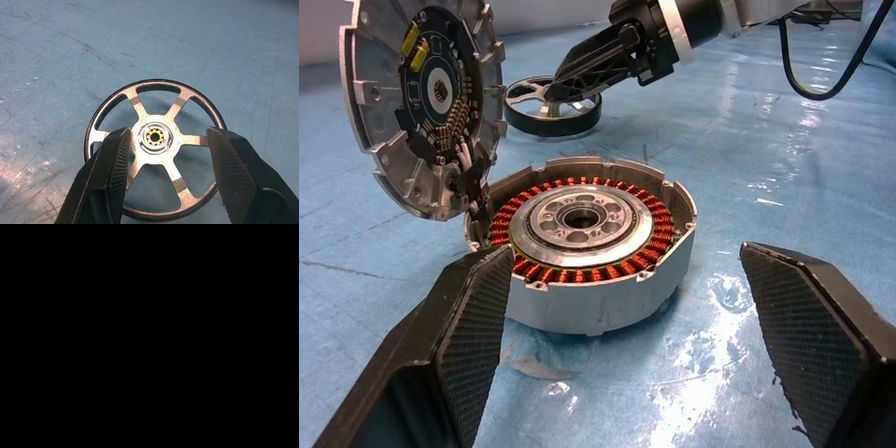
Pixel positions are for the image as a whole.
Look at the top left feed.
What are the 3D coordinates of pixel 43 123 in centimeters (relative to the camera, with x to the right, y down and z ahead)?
(-7.7, 0.8, 13.6)

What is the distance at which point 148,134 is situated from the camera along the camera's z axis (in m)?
0.109

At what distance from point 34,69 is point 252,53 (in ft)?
0.754

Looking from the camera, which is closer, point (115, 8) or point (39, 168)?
point (39, 168)

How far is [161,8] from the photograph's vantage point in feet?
0.787

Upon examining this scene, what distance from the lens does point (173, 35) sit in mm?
211

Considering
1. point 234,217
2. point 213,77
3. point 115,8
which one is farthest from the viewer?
point 115,8

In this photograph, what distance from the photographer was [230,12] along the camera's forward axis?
253 millimetres

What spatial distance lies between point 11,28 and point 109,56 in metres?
0.107

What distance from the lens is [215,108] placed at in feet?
0.379

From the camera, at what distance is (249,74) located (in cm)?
19.1

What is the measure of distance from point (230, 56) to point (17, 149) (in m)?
0.217

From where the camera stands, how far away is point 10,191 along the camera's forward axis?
0.110m

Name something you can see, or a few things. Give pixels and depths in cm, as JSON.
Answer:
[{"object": "spoked rotor", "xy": [155, 148], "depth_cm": 10.6}]

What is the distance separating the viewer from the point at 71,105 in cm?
14.6

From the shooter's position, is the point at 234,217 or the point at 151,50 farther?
the point at 151,50

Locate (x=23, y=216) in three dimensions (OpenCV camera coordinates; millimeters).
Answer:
(-71, 59, 104)

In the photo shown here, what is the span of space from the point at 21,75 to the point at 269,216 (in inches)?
7.47
